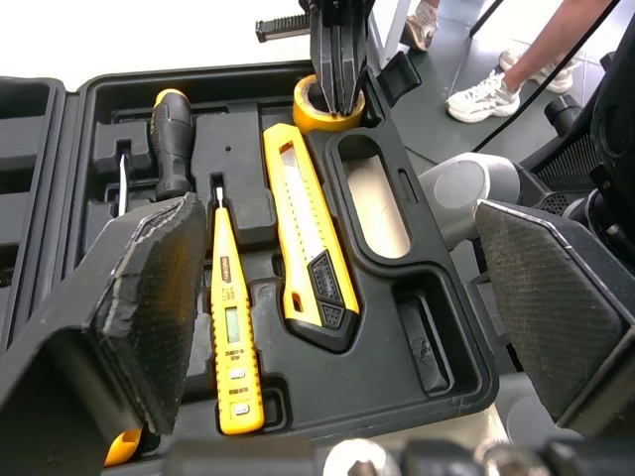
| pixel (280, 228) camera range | 22.1 cm |
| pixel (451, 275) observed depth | 20.8 cm |
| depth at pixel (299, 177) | 24.1 cm |
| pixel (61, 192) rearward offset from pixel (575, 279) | 15.0 cm |
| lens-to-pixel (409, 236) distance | 22.4 cm |
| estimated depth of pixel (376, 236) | 22.9 cm |
